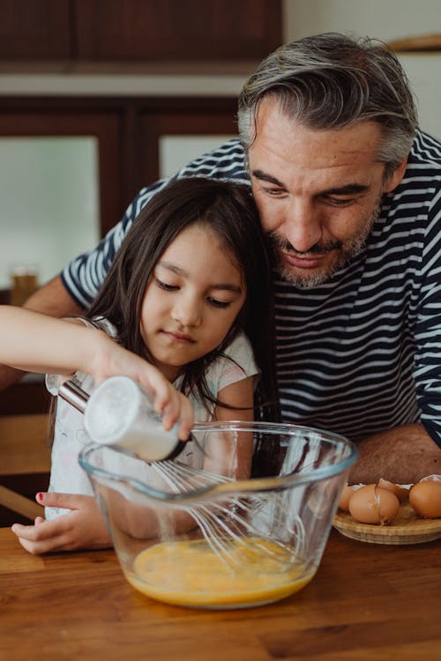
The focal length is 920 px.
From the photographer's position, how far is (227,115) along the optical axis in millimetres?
3479

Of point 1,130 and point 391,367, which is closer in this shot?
point 391,367

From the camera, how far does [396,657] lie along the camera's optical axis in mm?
802

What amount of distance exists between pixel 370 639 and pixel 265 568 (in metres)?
0.13

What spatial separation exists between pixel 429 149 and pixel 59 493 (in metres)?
0.94

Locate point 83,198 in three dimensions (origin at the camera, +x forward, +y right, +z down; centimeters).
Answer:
(348, -52, -50)

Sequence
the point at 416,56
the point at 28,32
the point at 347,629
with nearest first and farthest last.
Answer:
1. the point at 347,629
2. the point at 416,56
3. the point at 28,32

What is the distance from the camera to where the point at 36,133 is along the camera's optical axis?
11.2 ft

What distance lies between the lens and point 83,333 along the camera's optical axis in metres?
1.07

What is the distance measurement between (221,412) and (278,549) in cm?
43

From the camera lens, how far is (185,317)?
1.27 m

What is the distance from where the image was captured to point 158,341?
1.32 meters

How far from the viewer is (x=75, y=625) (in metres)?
0.86

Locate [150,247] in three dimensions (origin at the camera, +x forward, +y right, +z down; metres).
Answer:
(1.35, -0.10, -0.12)

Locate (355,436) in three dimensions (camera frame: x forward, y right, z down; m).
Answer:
(1.73, 0.26, 0.20)

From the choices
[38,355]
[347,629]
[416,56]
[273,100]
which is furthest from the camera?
[416,56]

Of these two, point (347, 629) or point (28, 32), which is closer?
point (347, 629)

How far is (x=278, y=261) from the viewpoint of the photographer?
1.45 meters

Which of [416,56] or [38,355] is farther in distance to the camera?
[416,56]

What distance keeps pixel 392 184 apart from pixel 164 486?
702mm

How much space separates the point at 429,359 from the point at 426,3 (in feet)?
7.64

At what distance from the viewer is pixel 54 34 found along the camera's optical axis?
300cm

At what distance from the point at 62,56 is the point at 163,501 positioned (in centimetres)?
244
